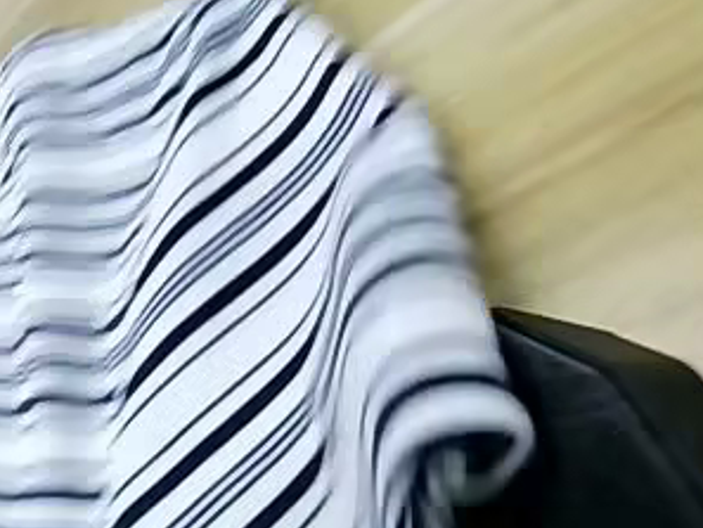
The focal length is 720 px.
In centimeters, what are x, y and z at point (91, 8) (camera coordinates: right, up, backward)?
(-8.2, 8.1, -21.9)

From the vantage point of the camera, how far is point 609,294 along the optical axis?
93 mm

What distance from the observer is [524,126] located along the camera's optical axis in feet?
0.360

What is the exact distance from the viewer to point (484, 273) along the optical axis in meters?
0.105

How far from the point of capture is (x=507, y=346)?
0.092 m

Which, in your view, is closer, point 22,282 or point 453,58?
point 453,58

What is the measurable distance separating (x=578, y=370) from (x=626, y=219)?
28 mm

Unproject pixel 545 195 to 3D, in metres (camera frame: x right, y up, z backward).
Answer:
(0.026, 0.009, -0.103)

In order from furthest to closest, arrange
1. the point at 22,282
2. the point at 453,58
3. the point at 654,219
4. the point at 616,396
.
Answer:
the point at 22,282, the point at 453,58, the point at 654,219, the point at 616,396

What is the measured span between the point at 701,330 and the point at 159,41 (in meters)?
0.132

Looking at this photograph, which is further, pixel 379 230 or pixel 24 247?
pixel 24 247

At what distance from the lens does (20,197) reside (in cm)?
17.1

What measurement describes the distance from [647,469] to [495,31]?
76mm

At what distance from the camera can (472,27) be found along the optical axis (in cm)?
12.3

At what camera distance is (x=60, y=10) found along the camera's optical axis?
236mm

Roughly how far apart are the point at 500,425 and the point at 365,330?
2.5 cm

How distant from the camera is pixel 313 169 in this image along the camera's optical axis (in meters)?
0.126

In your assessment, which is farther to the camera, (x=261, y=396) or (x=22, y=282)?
(x=22, y=282)

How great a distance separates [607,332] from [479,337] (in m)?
0.017

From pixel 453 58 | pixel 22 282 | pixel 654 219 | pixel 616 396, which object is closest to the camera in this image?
pixel 616 396

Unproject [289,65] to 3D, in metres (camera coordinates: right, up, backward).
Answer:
(-0.012, 0.038, -0.139)

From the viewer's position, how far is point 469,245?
107 millimetres

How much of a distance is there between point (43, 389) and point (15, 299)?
3.0 cm
